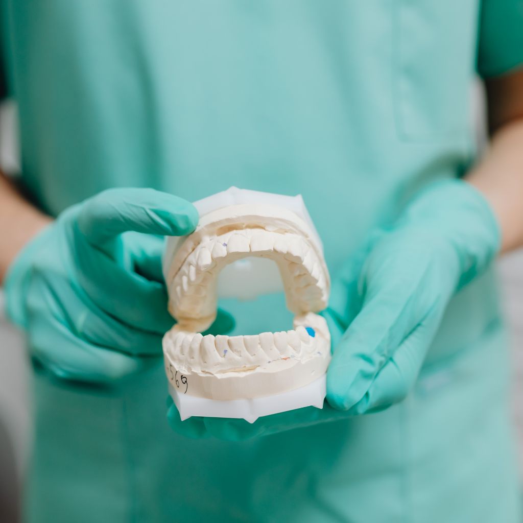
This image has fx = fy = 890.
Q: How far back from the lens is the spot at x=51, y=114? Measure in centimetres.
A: 44.3 centimetres
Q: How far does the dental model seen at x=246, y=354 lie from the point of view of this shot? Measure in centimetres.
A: 36.3 centimetres
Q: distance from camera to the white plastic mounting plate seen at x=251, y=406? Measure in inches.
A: 14.1 inches
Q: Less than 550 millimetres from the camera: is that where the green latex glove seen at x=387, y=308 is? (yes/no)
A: yes
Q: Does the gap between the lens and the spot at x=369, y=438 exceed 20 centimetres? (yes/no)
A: yes
